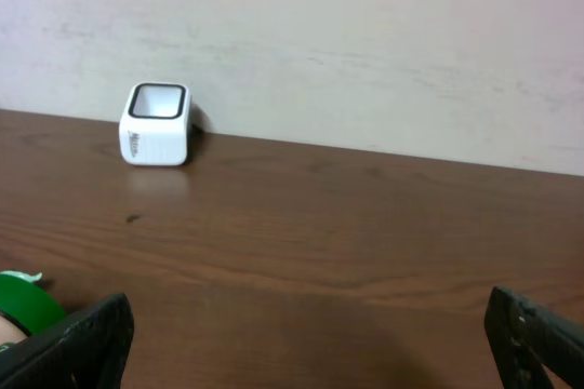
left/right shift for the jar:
Left: 17 cm.
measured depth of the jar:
21 cm.
